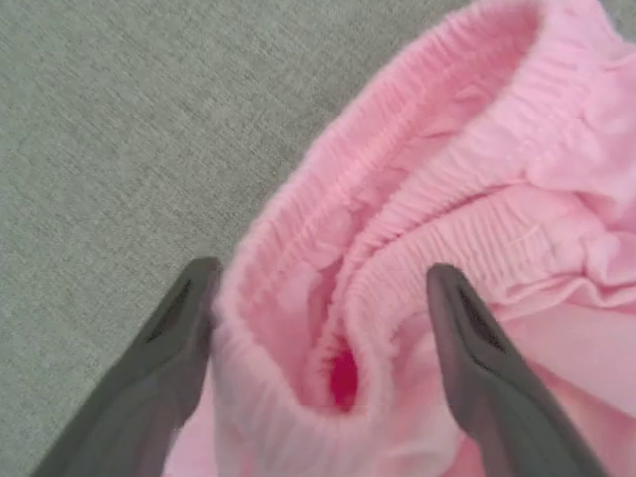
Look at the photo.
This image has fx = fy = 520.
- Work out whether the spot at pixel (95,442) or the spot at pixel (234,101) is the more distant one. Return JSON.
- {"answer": "spot at pixel (234,101)"}
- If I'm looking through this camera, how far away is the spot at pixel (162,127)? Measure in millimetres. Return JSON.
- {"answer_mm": 159}
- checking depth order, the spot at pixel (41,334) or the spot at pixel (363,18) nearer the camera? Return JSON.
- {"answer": "spot at pixel (363,18)"}
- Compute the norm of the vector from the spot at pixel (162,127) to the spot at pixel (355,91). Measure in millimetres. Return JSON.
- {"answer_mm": 60}
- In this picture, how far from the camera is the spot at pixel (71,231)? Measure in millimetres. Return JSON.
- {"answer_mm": 167}
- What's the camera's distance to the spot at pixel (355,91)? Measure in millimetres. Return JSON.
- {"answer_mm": 151}
